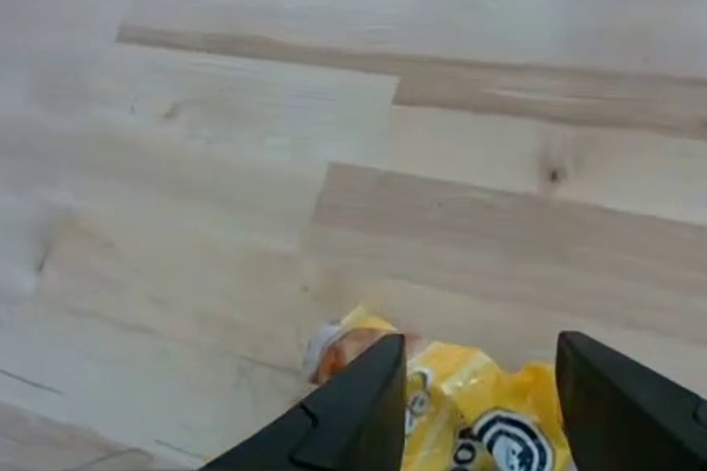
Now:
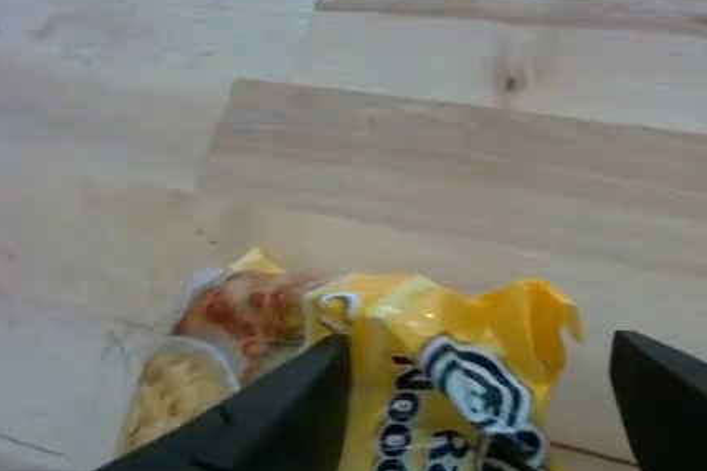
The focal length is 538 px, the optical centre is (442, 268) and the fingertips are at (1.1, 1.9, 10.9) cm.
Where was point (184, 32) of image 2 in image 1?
[285, 119]
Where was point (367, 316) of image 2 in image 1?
[440, 390]
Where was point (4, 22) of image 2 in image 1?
[139, 105]
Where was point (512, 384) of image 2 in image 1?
[541, 444]
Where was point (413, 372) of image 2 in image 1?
[471, 429]
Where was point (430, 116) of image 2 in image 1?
[488, 201]
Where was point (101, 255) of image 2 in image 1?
[227, 304]
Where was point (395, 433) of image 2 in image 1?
out of view
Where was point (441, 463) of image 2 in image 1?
out of view
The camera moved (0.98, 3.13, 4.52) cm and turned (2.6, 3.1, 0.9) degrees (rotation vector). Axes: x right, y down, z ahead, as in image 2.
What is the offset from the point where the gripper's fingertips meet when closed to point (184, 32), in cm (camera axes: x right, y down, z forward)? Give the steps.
In image 1: (285, 119)
Lens distortion: small
Without the rotation = (285, 119) rotated by (-2.6, -3.1, -0.9) degrees = (253, 145)
Disparity in y = 145 - 32 = 113 px
Pixels from centre = 145 - 268 = -123 px
Depth = (focal length × move down - pixels from centre × move ahead) / disparity = (538 × 3.13 - (-123) × 4.52) / 113 = (1683.94 - (-555.96)) / 113 = 2239.9 / 113 = 19.8 cm
Right of the camera ≈ -9.6 cm
Down from the camera ≈ -8.8 cm
Offset = (right, down, depth) - fingertips = (-9.6, -8.8, 19.8) - (1.1, 1.9, 10.9) = (-10.7, -10.7, 8.9) cm
If I closed now, would that point be between the fingertips? no
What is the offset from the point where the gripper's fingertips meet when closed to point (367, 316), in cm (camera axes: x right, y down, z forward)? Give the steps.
In image 1: (440, 390)
Lens distortion: small
Without the rotation = (440, 390) rotated by (-2.6, -3.1, -0.9) degrees = (413, 416)
Disparity in y = 416 - 316 = 100 px
Pixels from centre = 416 - 268 = 148 px
Depth = (focal length × move down - pixels from centre × move ahead) / disparity = (538 × 3.13 - 148 × 4.52) / 100 = (1683.94 - 668.96) / 100 = 1014.98 / 100 = 10.1 cm
Right of the camera = (x - centre x) × depth / focal length = (367 - 442) × 10.1 / 538 = -1.4 cm
Down from the camera = (y - centre y) × depth / focal length = (316 - 268) × 10.1 / 538 = 0.9 cm
Offset = (right, down, depth) - fingertips = (-1.4, 0.9, 10.1) - (1.1, 1.9, 10.9) = (-2.5, -1.0, -0.8) cm
If I closed now, would that point be between the fingertips? maybe
